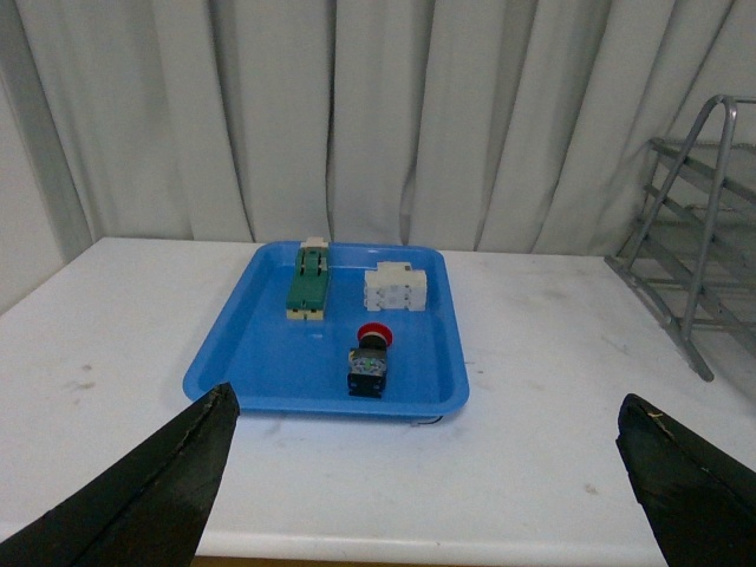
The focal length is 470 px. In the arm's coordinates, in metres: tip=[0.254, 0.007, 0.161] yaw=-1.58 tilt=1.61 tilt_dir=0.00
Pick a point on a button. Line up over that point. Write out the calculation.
Button: pixel (370, 360)
Spot straight below the gripper: below the picture
Offset right in the picture ~ -0.010 m
Offset up in the picture ~ 0.293 m
Picture right, in the arm's axes = (cos(yaw), sin(yaw)) = (cos(-1.58), sin(-1.58)) = (-0.009, -1.000)
Picture up, in the arm's axes = (-sin(yaw), cos(yaw)) = (1.000, -0.009)
Move = offset right * picture right + offset up * picture up = -0.010 * (-0.009, -1.000) + 0.293 * (1.000, -0.009) = (0.293, 0.007) m
Goal = tip + move = (0.254, 0.007) + (0.293, 0.007) = (0.547, 0.014) m
Length of the move = sqrt(0.293**2 + 0.007**2) = 0.293 m
Lined up already (within 0.02 m)? 0.293 >= 0.02, so no
